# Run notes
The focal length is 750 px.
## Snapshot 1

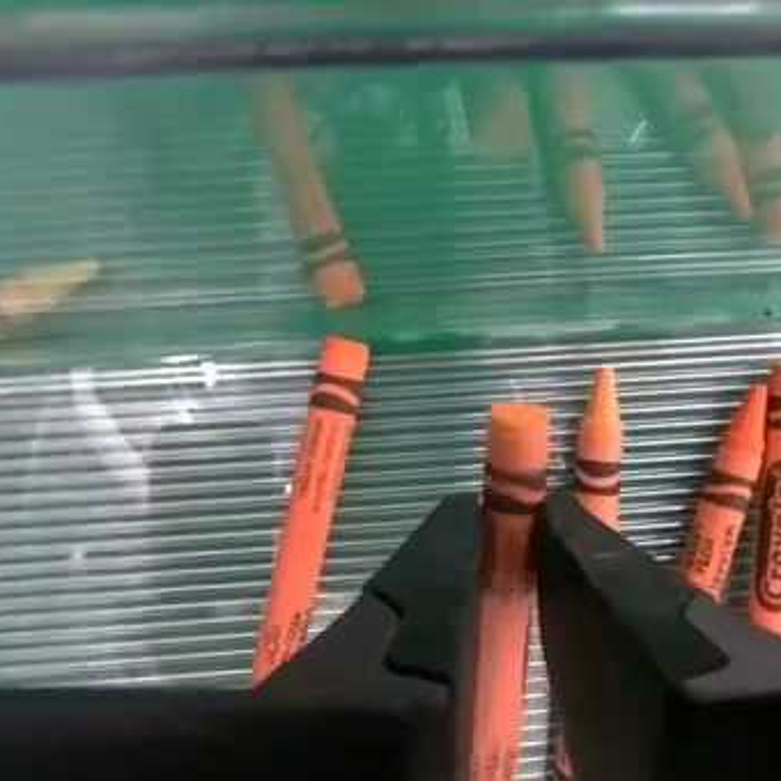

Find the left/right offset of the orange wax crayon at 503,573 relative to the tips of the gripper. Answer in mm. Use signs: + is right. -3
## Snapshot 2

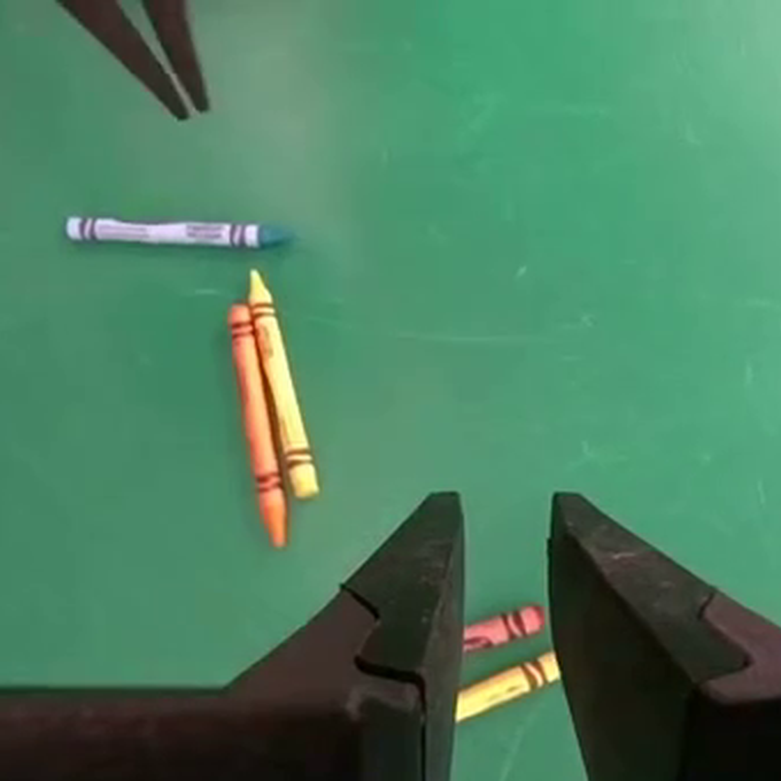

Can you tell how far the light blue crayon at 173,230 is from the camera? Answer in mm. 298
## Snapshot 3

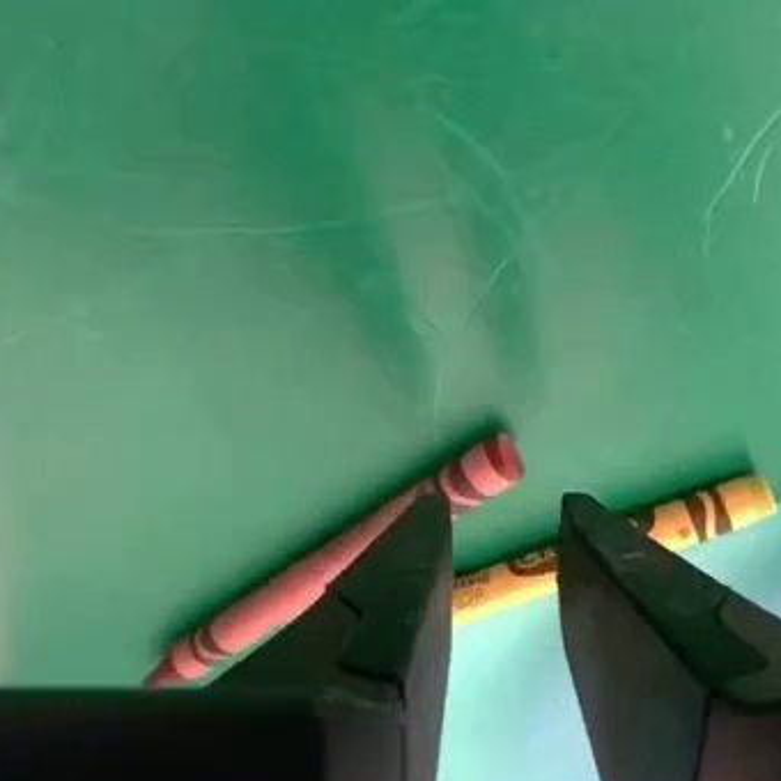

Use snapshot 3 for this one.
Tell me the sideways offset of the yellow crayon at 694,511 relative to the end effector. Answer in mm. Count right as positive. 34
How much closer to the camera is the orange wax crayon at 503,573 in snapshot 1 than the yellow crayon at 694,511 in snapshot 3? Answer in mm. 35
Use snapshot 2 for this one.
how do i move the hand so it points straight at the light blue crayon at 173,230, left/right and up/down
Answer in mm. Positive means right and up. -120, 17
